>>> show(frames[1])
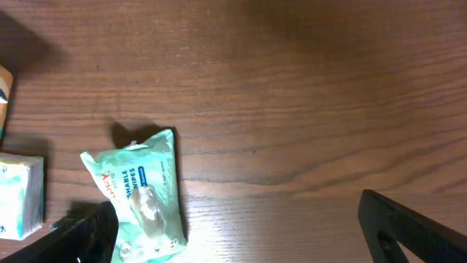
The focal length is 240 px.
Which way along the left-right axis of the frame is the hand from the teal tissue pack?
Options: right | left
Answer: right
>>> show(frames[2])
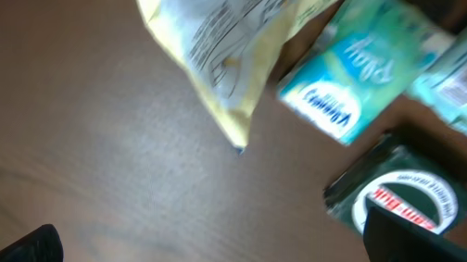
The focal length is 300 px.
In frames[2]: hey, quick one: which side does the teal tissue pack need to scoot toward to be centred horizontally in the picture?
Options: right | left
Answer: left
